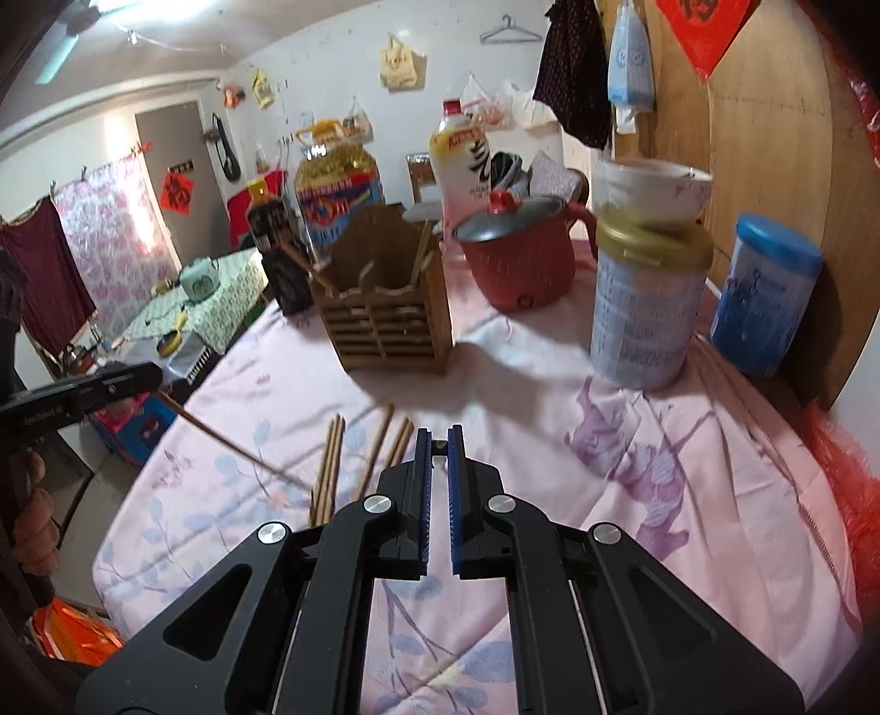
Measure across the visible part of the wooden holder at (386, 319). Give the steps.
Real size ≈ 19.7 cm
Edges: (367, 207), (389, 369)
Size in pixels = √((389 - 367)² + (369 - 207)²) = 163 px
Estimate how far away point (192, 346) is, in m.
1.297
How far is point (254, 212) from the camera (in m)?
0.486
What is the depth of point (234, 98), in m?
1.897
